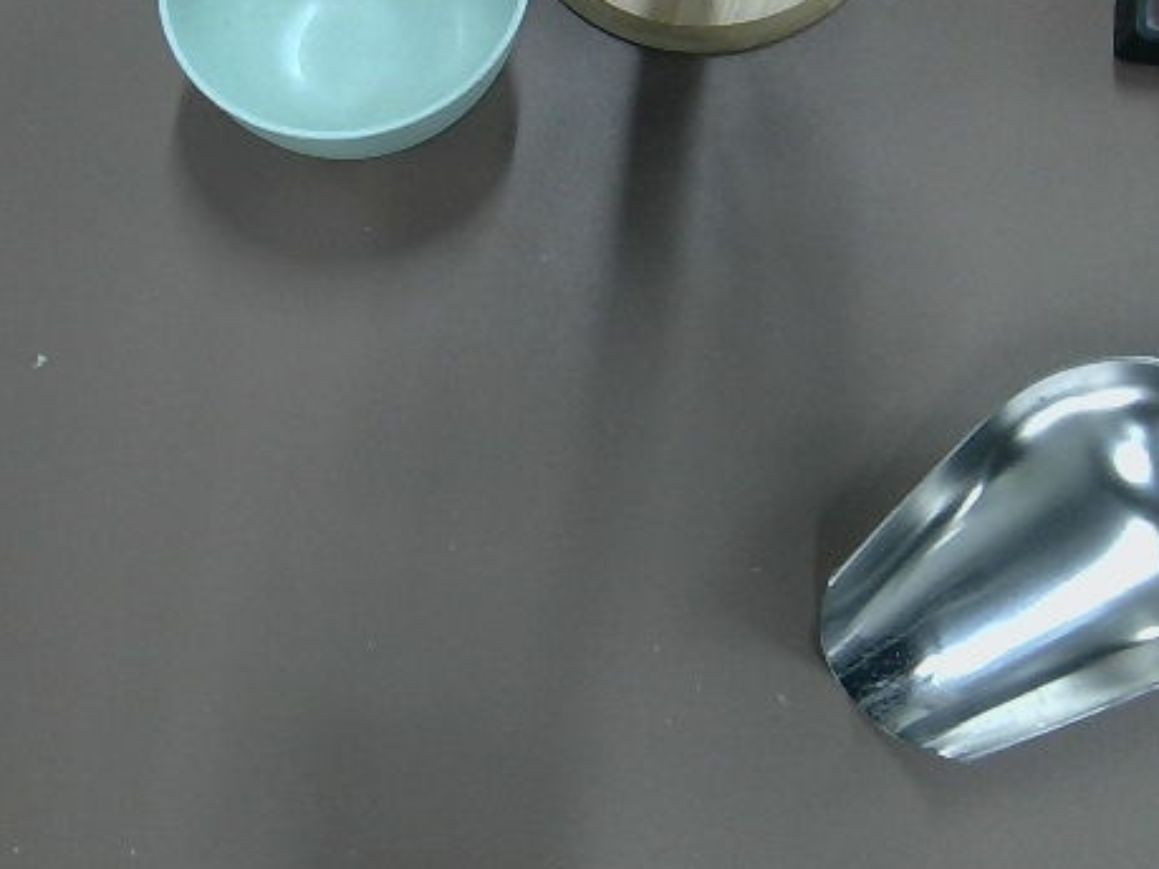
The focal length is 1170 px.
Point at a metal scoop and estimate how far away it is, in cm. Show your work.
Pixel: (1061, 572)
Opposite edges: (991, 417), (1109, 705)
Size in pixels = sqrt((1109 - 991)^2 + (705 - 417)^2) = 311 px
Physical size ≈ 9.3 cm
Distance from the camera = focal length * physical size / size in pixels = 1170 * 9.3 / 311 = 35.0 cm
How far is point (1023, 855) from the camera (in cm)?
36.9
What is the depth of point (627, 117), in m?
0.448
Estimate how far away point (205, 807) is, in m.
0.397
